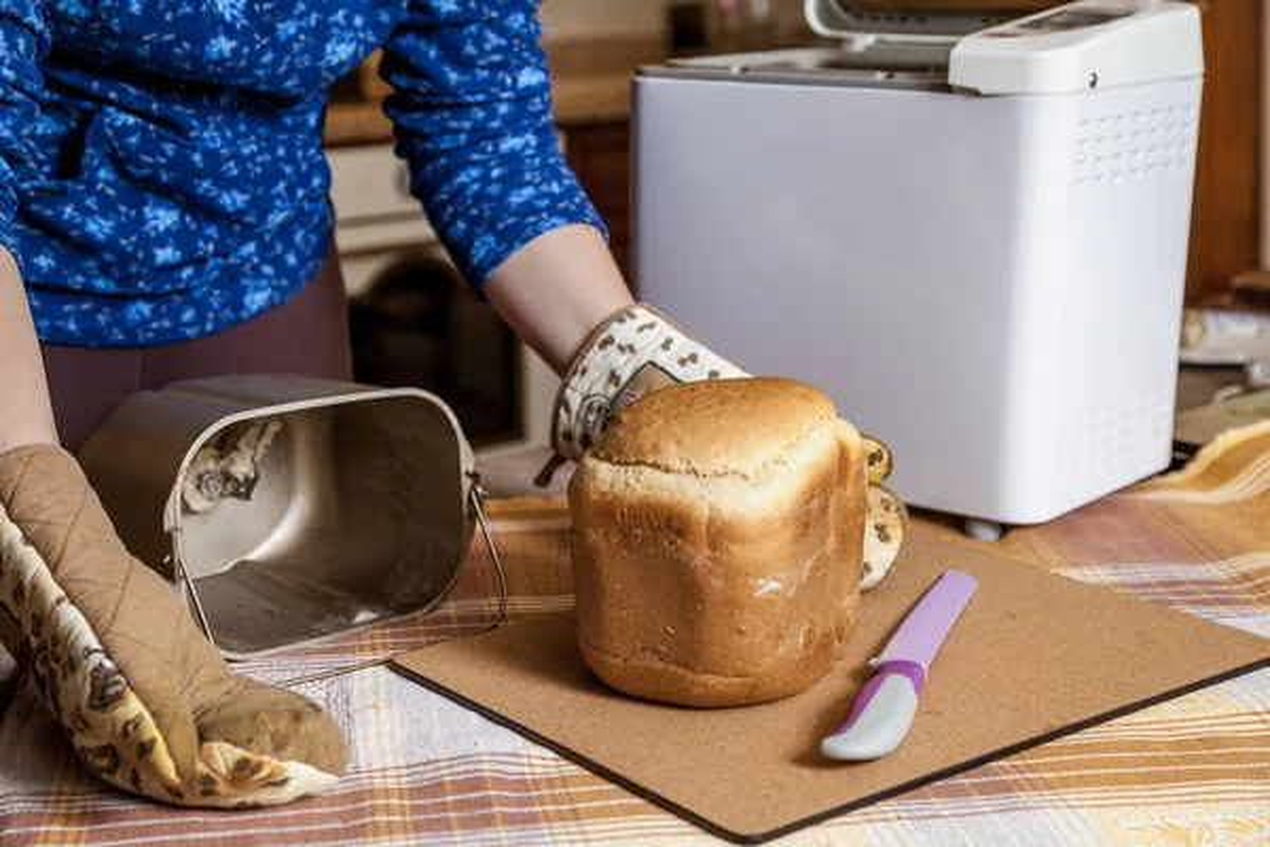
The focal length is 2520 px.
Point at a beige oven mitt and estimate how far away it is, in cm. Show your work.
Pixel: (672, 363)
Endpoints: (574, 358), (904, 519)
Span in the image = √((904 − 574)² + (519 − 358)²) = 367 px
True span ≈ 19.1 cm
Depth = focal length × true span / span in the image = 2520 × 19.1 / 367 = 131.1 cm
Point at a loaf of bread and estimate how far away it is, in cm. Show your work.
Pixel: (718, 545)
Endpoints: (663, 701), (773, 380)
Span in the image = √((773 − 663)² + (701 − 380)²) = 339 px
True span ≈ 15.0 cm
Depth = focal length × true span / span in the image = 2520 × 15.0 / 339 = 111.5 cm
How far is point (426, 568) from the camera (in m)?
1.28
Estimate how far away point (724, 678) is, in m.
1.11
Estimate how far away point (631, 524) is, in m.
1.11
